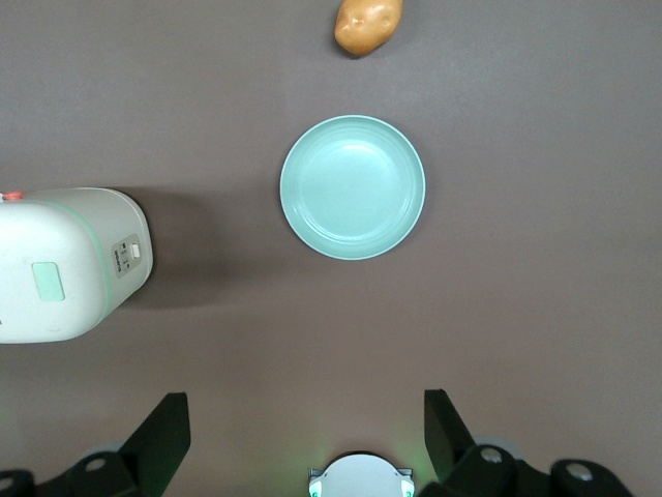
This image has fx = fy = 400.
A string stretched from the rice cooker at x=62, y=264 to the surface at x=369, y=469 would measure 563 mm.
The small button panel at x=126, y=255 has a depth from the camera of 505 mm.
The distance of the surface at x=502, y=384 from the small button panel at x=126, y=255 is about 602 mm.
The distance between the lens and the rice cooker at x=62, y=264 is 418 mm.
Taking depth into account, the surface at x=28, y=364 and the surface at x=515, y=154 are 840 mm apart.
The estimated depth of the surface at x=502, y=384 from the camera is 655 mm.
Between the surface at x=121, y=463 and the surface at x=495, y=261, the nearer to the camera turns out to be the surface at x=121, y=463.
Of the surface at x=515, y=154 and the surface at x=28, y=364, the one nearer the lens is the surface at x=515, y=154.
